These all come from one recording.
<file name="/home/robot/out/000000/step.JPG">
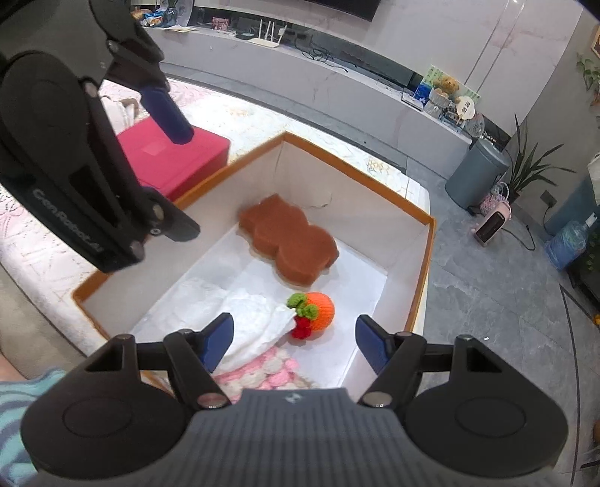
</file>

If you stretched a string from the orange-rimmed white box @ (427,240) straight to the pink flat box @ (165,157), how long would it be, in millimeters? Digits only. 290
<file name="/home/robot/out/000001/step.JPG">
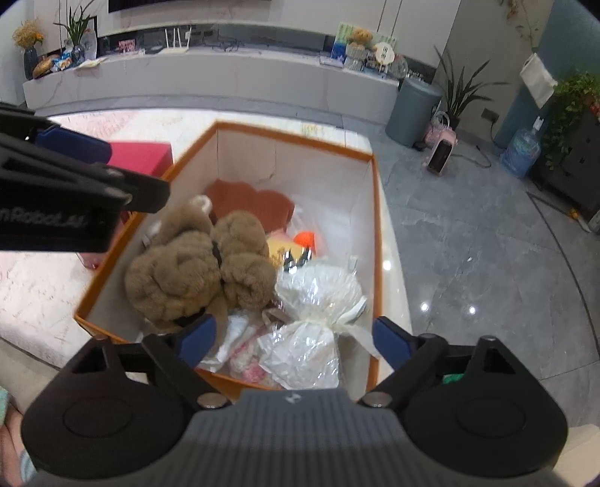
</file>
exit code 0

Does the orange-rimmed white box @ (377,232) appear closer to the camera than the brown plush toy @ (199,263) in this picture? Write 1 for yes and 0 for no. 0
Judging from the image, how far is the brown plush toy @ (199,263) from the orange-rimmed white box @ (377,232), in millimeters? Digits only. 159
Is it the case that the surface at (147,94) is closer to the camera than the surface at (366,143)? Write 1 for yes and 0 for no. 0
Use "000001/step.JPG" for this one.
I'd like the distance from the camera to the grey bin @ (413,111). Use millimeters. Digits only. 1374
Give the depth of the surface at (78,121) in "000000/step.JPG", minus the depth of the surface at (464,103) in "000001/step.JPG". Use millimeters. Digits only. -1397
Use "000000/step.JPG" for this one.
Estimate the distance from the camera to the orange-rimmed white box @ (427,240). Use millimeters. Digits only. 290
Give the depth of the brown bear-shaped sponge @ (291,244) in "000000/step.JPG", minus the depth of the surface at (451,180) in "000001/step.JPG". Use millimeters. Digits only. -1061
